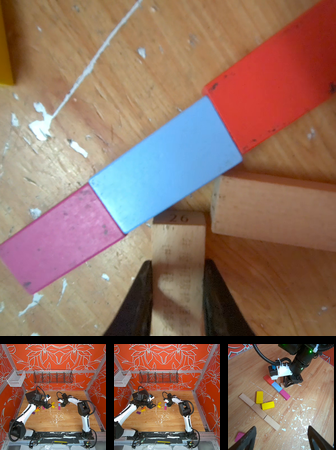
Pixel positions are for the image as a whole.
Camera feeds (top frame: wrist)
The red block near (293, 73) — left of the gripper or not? No
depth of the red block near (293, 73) About 70 millimetres
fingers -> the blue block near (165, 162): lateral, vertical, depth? Left 6 millimetres, then up 53 millimetres, then forward 8 millimetres
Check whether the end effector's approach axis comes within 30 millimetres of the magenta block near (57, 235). No
